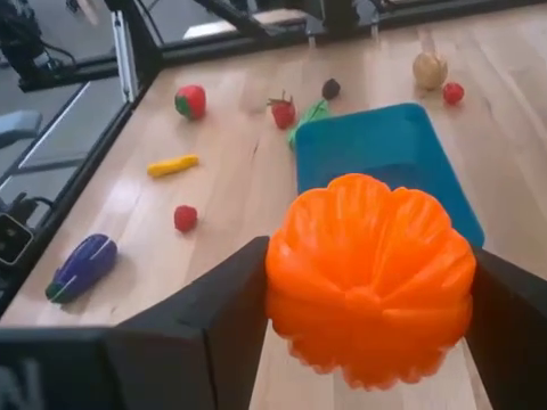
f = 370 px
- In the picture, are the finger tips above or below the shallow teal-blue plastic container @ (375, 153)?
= below
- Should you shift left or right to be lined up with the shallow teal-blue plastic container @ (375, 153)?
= right
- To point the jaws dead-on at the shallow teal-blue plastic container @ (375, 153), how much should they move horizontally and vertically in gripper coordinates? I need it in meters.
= 0.043 to the right, 0.033 down
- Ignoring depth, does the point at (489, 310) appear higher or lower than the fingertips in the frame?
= lower
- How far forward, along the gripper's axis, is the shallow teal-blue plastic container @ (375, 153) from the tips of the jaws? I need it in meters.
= 0.298
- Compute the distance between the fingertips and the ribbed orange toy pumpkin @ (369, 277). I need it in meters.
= 0.026
